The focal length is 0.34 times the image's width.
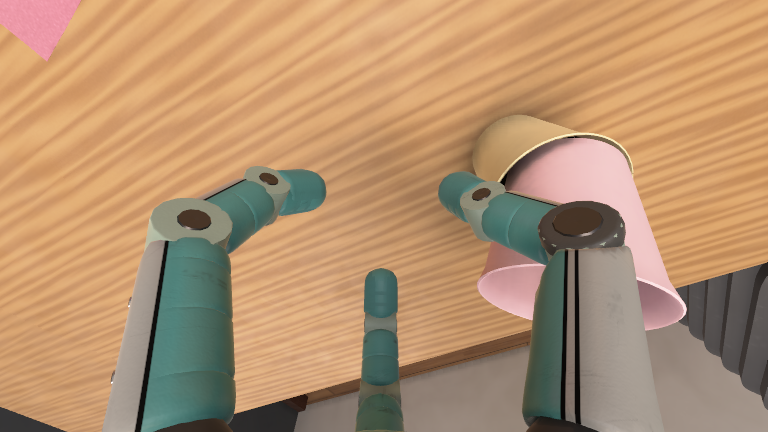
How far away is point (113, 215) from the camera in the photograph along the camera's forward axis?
299 millimetres

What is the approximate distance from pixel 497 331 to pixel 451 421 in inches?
60.87

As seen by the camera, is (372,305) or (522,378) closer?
(372,305)

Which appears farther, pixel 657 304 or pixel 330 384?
pixel 330 384

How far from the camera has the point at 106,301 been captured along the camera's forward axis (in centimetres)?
37.5

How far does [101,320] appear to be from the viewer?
39.7cm

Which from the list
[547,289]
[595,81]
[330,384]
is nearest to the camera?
[547,289]

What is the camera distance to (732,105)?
228mm

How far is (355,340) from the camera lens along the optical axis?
412mm

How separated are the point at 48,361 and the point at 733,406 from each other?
211.4 cm

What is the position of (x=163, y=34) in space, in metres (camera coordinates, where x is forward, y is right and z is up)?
(0.209, -0.164, 0.135)

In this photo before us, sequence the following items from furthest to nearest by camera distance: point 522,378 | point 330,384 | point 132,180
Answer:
point 522,378 → point 330,384 → point 132,180

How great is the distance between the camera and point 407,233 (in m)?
0.304

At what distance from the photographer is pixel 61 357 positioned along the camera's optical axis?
0.452 metres

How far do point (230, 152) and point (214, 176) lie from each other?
3.3cm

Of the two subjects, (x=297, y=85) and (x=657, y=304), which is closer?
(x=657, y=304)

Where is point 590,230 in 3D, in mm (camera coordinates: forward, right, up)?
(66, 49, -3)

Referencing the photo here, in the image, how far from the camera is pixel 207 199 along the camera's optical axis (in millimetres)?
79

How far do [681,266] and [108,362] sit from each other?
82.4cm

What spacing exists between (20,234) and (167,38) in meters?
0.309

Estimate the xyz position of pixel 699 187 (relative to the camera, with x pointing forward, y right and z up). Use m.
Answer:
(0.268, 0.302, 0.027)

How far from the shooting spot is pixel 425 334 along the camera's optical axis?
0.401m
